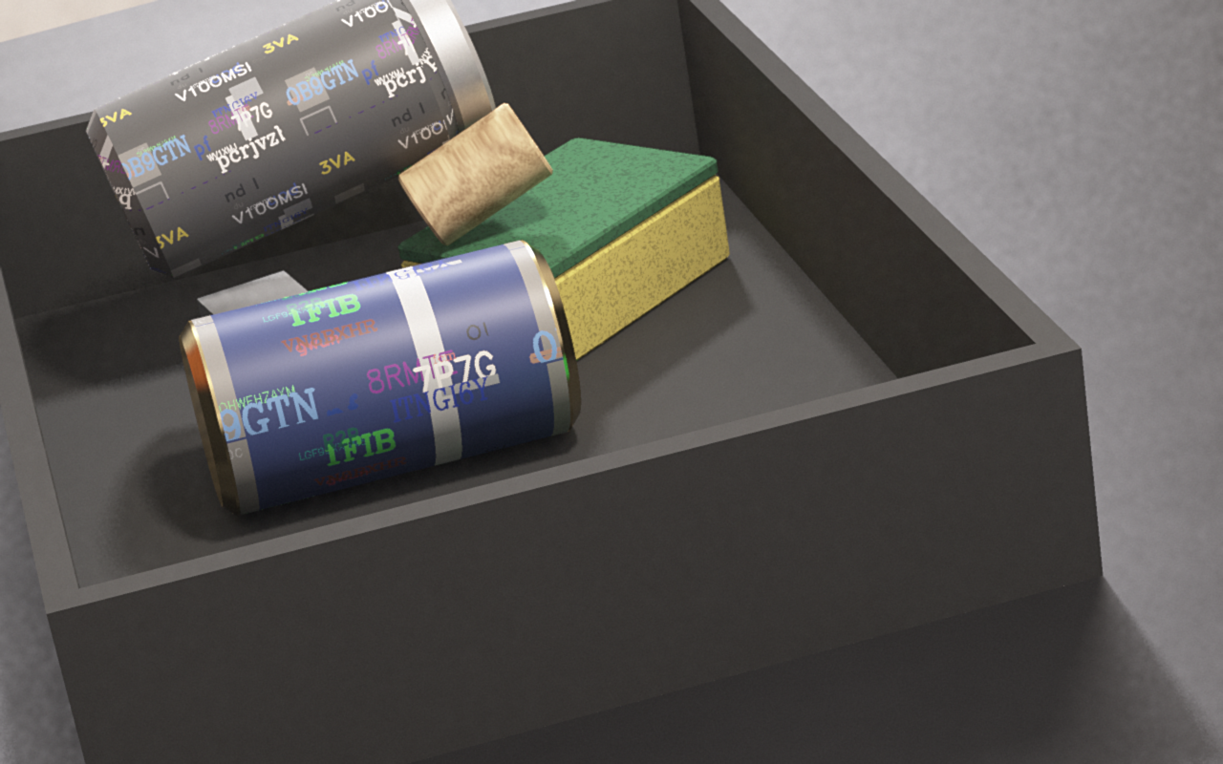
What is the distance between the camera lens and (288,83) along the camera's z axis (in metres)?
1.104

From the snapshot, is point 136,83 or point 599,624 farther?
point 136,83

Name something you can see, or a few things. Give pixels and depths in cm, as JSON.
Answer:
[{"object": "jar", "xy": [287, 125], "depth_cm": 110.3}]

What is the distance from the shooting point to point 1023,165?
1.231 metres

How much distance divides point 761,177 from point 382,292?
207 mm

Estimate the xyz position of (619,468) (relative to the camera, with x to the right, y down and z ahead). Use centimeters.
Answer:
(0.2, 2.4, 88.6)

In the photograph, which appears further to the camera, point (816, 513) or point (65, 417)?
point (65, 417)

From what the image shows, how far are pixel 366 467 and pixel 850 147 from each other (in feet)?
0.644

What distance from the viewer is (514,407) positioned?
1038mm

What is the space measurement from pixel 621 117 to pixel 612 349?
0.169 meters

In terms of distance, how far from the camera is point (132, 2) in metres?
4.198

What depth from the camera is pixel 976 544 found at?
926mm

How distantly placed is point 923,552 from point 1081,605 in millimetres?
49

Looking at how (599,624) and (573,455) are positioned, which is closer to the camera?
(599,624)

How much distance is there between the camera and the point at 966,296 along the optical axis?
97.2cm

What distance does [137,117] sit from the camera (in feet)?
3.621

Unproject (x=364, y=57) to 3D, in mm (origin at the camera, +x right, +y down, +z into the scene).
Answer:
(-86, -113, 1107)

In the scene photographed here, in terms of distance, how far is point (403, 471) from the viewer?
1.050 meters
